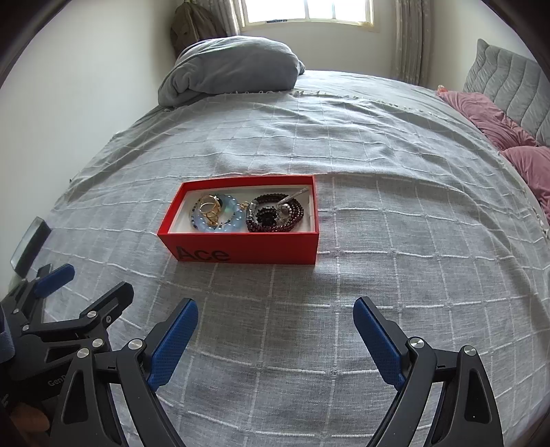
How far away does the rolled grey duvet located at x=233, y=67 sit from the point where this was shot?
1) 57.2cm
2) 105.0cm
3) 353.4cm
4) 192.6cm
1)
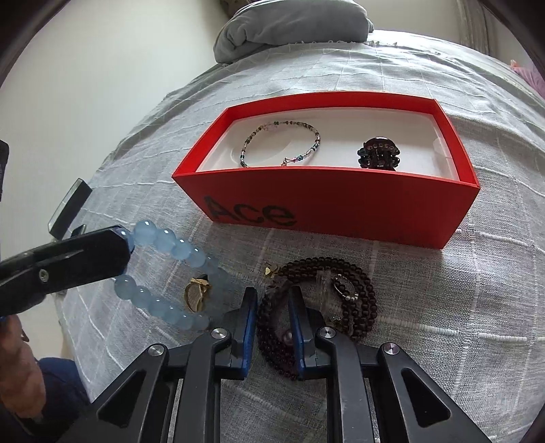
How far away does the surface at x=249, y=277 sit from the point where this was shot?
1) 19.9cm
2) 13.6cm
2)
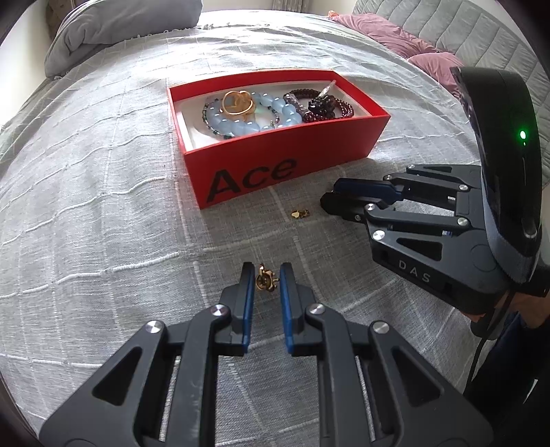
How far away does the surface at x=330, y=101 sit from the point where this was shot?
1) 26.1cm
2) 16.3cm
2)
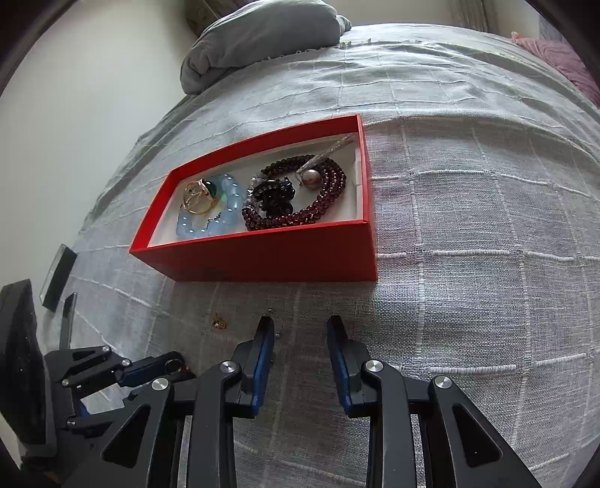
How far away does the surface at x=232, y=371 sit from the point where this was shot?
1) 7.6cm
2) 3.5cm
1)
